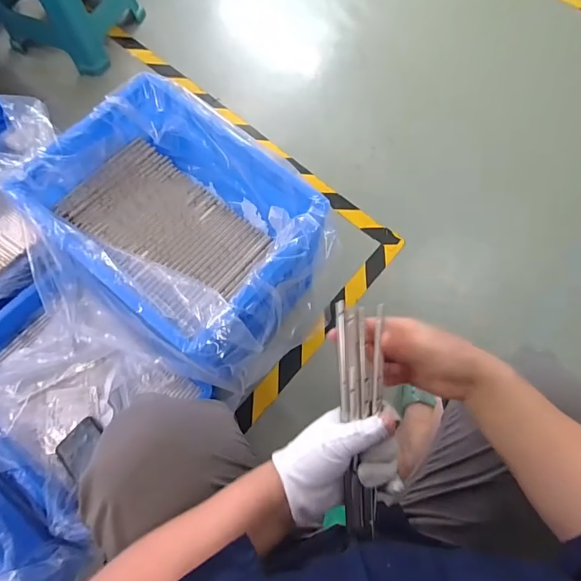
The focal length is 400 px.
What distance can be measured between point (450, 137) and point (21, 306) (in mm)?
1146

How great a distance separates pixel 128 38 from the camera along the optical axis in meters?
1.194

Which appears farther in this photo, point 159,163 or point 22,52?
point 22,52

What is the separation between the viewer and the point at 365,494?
0.346 metres

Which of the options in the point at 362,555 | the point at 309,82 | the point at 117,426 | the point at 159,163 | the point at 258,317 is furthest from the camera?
the point at 309,82

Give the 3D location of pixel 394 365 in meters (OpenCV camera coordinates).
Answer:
(0.101, 0.073, 0.386)

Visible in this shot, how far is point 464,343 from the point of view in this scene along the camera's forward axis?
13.83 inches

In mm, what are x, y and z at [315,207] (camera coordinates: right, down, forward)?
(39, -128, 610)

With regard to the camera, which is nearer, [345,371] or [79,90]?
[345,371]

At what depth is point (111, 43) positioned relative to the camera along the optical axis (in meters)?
1.176

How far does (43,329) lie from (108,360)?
0.510 ft

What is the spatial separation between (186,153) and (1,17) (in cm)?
85.2

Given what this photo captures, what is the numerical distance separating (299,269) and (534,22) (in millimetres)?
1415

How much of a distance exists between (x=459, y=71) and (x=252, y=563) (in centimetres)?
158.2

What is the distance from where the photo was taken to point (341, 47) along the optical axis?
3.941ft

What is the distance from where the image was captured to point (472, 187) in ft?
3.379

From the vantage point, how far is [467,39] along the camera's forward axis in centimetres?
135.1

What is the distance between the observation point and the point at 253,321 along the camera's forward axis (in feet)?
1.857

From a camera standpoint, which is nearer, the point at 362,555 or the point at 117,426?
the point at 362,555

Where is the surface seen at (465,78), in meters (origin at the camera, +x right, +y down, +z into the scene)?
(0.614, -0.745, 1.372)

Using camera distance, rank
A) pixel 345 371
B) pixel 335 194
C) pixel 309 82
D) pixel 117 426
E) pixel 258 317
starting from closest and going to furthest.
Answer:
pixel 345 371 < pixel 117 426 < pixel 258 317 < pixel 335 194 < pixel 309 82

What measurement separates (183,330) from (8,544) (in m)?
0.374

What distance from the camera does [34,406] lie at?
735 millimetres
